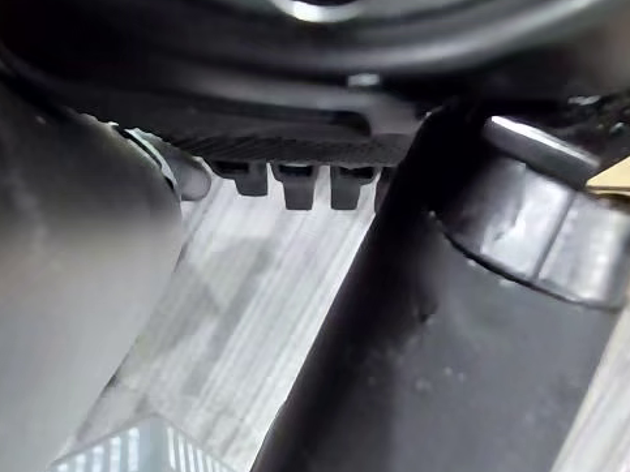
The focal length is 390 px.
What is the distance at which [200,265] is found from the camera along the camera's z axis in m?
0.631

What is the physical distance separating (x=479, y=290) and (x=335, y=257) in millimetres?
657

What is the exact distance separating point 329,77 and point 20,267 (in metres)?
0.080

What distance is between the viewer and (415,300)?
49mm

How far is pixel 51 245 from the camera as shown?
9.7cm

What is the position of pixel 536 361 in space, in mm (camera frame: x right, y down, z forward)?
(28, 16, 47)

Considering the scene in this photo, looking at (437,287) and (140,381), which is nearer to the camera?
(437,287)

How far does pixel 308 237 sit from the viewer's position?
67.7cm

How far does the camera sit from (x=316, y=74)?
0.157ft

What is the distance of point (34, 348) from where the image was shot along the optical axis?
95 millimetres

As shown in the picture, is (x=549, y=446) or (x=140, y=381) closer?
(x=549, y=446)

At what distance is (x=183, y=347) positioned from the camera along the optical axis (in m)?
0.658

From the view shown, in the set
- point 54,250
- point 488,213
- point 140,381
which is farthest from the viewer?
point 140,381

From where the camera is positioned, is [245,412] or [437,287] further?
[245,412]

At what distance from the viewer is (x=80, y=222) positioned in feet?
0.355

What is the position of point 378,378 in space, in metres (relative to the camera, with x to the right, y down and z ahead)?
(0.008, 0.018, 0.049)

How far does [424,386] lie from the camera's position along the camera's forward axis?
0.048m

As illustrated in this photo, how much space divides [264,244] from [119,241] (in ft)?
1.720

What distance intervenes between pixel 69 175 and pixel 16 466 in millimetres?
76

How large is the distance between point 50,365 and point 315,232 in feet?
1.905

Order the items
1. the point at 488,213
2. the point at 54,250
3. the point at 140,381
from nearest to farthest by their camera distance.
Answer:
the point at 488,213
the point at 54,250
the point at 140,381

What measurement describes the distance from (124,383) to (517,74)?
0.730 m

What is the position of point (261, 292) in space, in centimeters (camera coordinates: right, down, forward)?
(-9.3, 10.0, 67.7)
